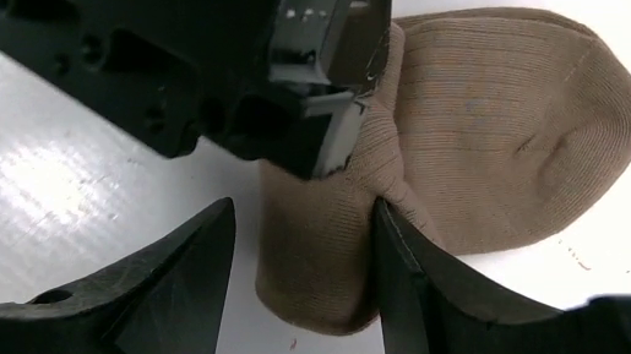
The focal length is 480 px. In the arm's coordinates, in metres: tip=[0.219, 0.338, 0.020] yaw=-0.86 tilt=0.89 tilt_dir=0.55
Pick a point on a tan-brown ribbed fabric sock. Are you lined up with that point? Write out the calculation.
Tan-brown ribbed fabric sock: pixel (506, 121)
Where the gripper would land if it went straight down: (301, 212)
Gap right in the picture ~ 0.072 m
Gap up in the picture ~ 0.029 m
Picture right, in the arm's axes = (cos(yaw), sin(yaw)) = (cos(-0.86), sin(-0.86)) = (0.652, -0.758)
Picture up, in the arm's axes = (-sin(yaw), cos(yaw)) = (0.758, 0.652)
Move = gap right * picture right + gap up * picture up = 0.072 * (0.652, -0.758) + 0.029 * (0.758, 0.652) = (0.069, -0.036) m
Goal = tip + move = (0.219, 0.338) + (0.069, -0.036) = (0.288, 0.302) m
Length of the move = sqrt(0.069**2 + (-0.036)**2) = 0.078 m
Lined up (within 0.02 m)? 0.078 >= 0.02, so no
